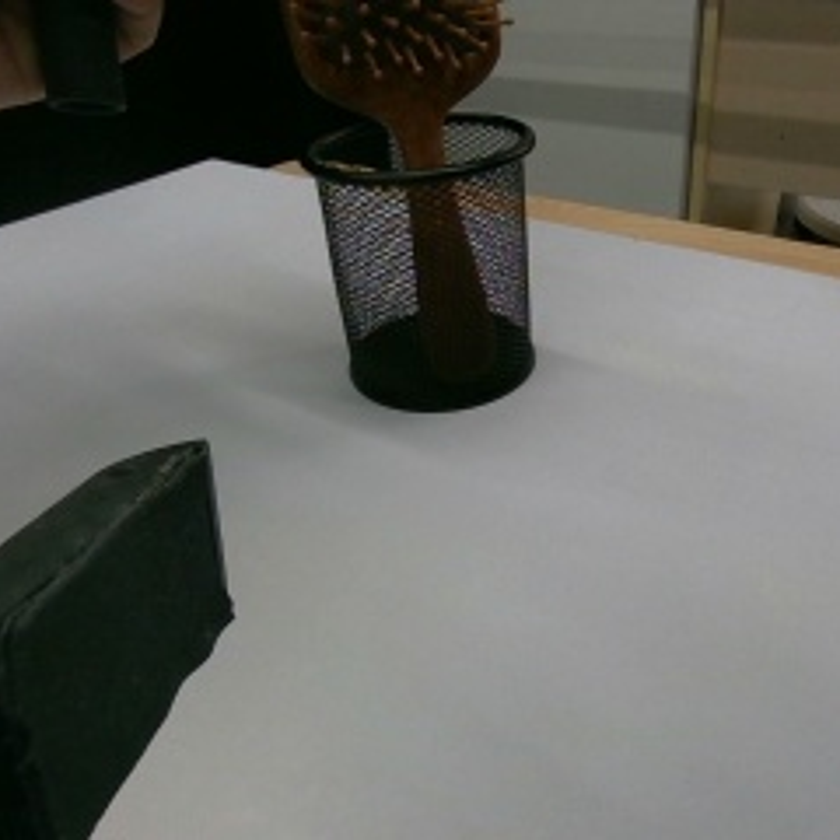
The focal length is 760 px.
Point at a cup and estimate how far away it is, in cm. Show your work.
Location: (442, 264)
Opposite edges: (330, 264), (526, 264)
Apparent size = 526 - 330 = 196 px
Physical size ≈ 7.8 cm
Distance = focal length × physical size / apparent size = 760 × 7.8 / 196 = 30.2 cm
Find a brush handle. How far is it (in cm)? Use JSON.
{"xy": [442, 194], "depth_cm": 26.9}
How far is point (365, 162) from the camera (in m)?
0.316
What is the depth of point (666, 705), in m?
0.195
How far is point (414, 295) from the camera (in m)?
0.290
